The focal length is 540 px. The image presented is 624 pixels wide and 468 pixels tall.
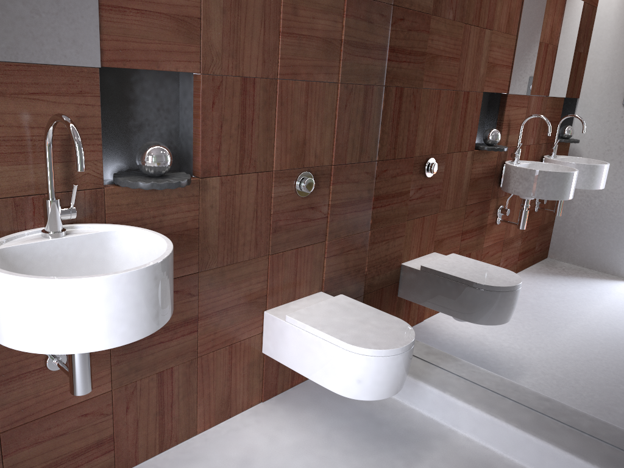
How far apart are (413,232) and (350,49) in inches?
31.0

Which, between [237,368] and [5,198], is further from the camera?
[237,368]

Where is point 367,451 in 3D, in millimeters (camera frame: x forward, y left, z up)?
(1955, -202, -788)

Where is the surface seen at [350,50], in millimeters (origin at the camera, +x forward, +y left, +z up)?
(2068, -146, 701)

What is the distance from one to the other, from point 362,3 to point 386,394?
1.44 metres

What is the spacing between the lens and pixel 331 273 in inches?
91.4

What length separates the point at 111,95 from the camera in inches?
61.4

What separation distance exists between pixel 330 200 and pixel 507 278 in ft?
2.45

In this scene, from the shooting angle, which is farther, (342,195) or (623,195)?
(342,195)

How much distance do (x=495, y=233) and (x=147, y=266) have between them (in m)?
1.37

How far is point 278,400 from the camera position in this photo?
87.8 inches

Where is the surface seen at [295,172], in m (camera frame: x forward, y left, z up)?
(2.02, 0.06, 0.23)

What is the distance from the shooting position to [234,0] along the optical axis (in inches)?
64.9

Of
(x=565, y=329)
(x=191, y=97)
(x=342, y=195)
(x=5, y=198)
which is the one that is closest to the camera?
(x=5, y=198)

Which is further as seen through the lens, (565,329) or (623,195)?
(565,329)

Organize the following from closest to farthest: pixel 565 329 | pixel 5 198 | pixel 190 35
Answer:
pixel 5 198 < pixel 190 35 < pixel 565 329

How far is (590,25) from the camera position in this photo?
1719 mm

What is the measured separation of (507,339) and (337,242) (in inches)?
30.5

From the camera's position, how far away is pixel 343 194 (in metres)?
2.25

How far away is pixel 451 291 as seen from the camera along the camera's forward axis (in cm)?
222

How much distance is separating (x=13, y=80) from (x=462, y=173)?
60.6 inches

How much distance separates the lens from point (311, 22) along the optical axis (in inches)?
74.6

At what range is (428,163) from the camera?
7.20 ft
